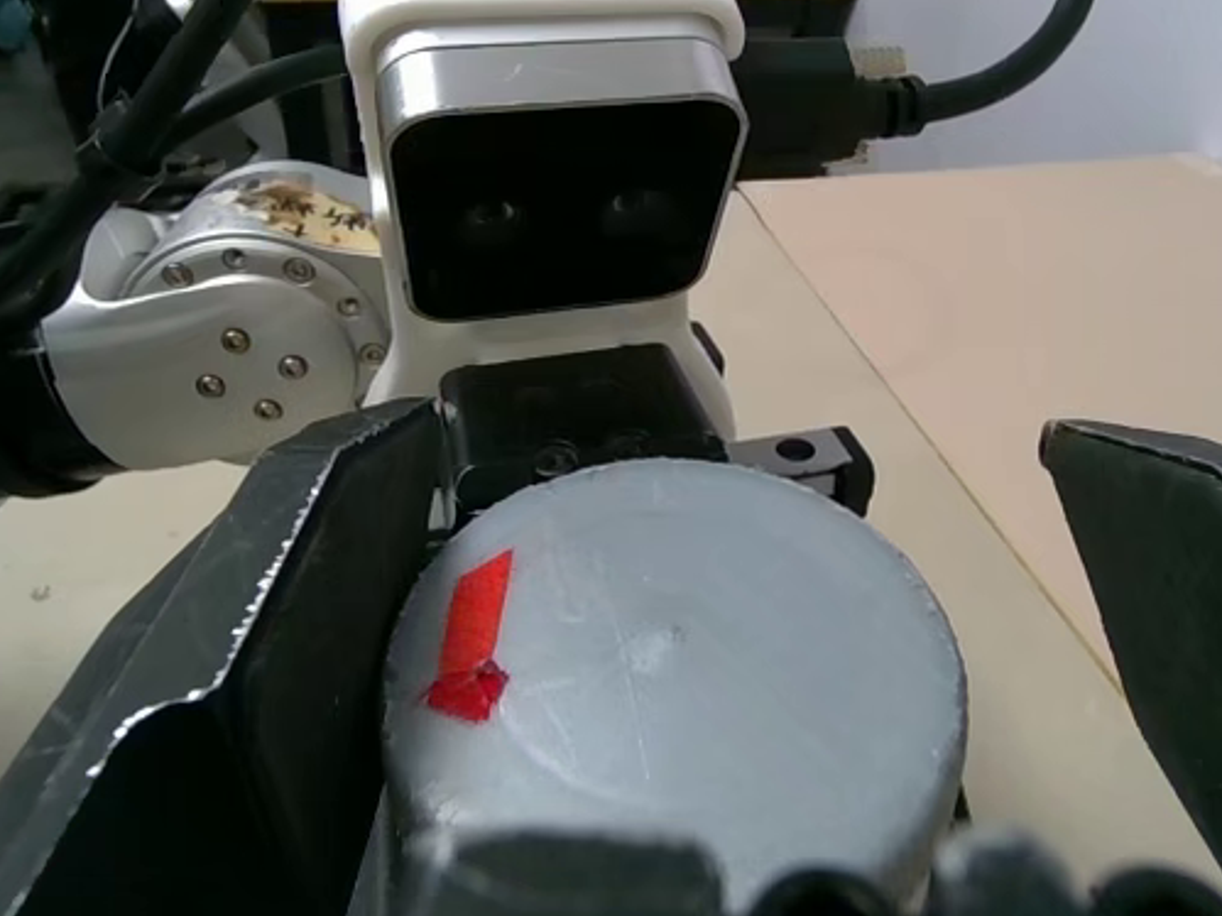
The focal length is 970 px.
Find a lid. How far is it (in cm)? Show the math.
Location: (669, 682)
Edge pixels: (405, 610), (962, 741)
Size in pixels = √((962 − 405)² + (741 − 610)²) = 572 px
True size ≈ 4.6 cm
Distance from the camera = focal length × true size ÷ size in pixels = 970 × 4.6 ÷ 572 = 7.8 cm
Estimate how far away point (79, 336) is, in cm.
18.1
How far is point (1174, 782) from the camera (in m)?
0.081
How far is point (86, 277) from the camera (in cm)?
18.3
